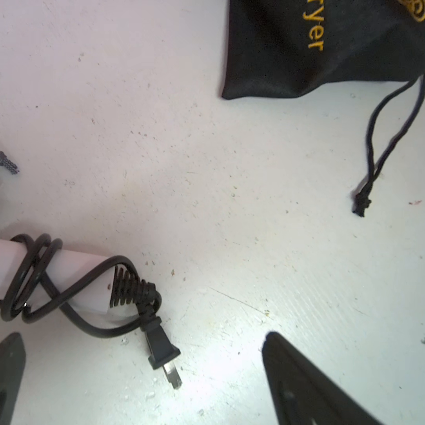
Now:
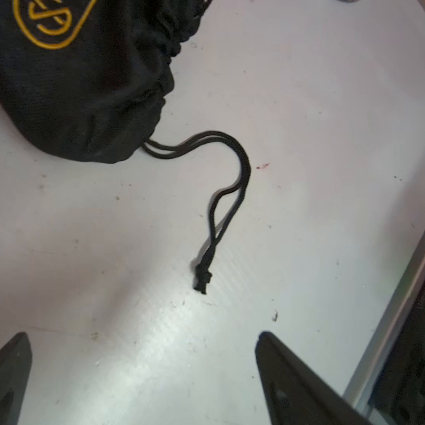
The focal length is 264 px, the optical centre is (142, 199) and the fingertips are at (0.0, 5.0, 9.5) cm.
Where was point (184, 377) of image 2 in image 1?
[336, 367]
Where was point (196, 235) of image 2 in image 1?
[351, 252]
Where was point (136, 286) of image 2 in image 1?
[299, 282]
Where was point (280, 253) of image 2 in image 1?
out of view
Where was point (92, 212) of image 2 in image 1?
[268, 219]
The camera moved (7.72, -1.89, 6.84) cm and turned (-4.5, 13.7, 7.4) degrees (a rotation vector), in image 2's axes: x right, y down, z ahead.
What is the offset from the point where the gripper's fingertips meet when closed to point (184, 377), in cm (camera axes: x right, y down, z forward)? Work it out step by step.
Match in image 1: (336, 367)
Lens distortion: small
Without the rotation = (336, 367) rotated by (4.5, -13.7, -7.4) degrees = (262, 302)
Parallax in x = 262 - 184 = 78 px
Pixels from centre = 262 - 142 = 120 px
Depth = (focal length × move right - pixels from centre × move ahead) / parallax = (264 × 7.72 - 120 × 6.84) / 78 = (2038.08 - 820.8) / 78 = 1217.28 / 78 = 15.6 cm
Right of the camera ≈ 2.5 cm
Down from the camera ≈ 9.9 cm
From the fingertips = (right, down, depth) - fingertips = (2.5, 9.9, 15.6) - (0.0, 5.0, 9.5) = (2.5, 4.9, 6.1) cm
Is that point where the fingertips would close? no
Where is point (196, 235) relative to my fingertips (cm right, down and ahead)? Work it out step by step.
Match in image 1: (351, 252)
Lens distortion: small
Without the rotation = (351, 252) rotated by (4.5, -13.7, -7.4) degrees = (265, 205)
Parallax in x = 265 - 196 = 69 px
Pixels from centre = 265 - 142 = 123 px
Depth = (focal length × move right - pixels from centre × move ahead) / parallax = (264 × 7.72 - 123 × 6.84) / 69 = (2038.08 - 841.32) / 69 = 1196.76 / 69 = 17.3 cm
Right of the camera ≈ 3.6 cm
Down from the camera ≈ 2.2 cm
From the fingertips = (right, down, depth) - fingertips = (3.6, 2.2, 17.3) - (0.0, 5.0, 9.5) = (3.6, -2.8, 7.8) cm
Is that point where the fingertips would close? no
